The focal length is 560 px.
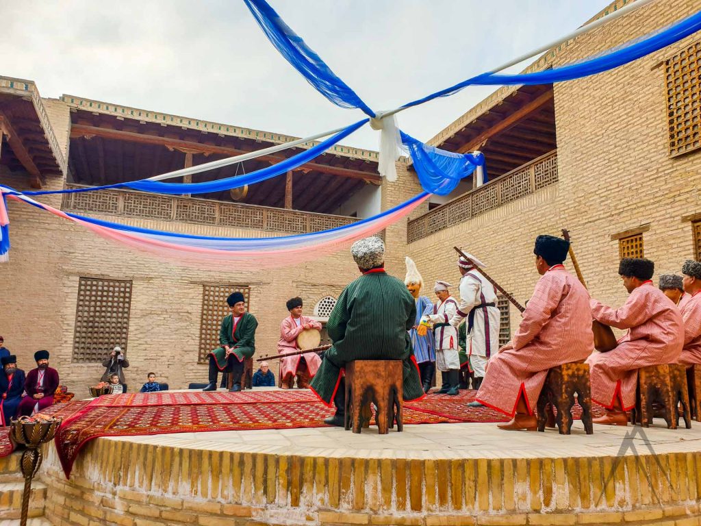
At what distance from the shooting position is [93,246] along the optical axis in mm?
12891

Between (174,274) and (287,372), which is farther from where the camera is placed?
(174,274)

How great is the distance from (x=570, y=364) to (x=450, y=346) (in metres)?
3.47

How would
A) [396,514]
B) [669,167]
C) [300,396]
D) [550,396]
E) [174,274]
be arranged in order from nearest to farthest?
[396,514] → [550,396] → [300,396] → [669,167] → [174,274]

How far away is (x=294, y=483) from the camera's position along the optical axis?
244 cm

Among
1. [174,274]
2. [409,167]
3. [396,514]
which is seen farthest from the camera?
[409,167]

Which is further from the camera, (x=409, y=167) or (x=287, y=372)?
(x=409, y=167)

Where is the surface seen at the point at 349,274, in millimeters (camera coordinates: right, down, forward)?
(-28, 322, 15031)

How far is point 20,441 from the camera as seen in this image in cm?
301

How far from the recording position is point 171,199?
13.6 m

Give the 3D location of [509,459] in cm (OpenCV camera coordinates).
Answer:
(68, 84, 239)

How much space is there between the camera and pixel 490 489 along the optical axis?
237cm

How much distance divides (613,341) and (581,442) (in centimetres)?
157

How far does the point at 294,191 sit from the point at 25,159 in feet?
26.5

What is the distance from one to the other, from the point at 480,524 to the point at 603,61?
3.41 metres

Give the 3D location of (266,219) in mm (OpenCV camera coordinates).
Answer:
(-2172, -1126, 14492)

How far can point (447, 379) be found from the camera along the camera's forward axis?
22.7ft

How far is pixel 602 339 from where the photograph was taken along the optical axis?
4223 mm

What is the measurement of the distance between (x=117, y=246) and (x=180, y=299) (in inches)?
75.5

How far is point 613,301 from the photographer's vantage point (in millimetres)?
8906

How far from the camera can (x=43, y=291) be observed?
12.3m

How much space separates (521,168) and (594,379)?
319 inches

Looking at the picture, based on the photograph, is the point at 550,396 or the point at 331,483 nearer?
the point at 331,483
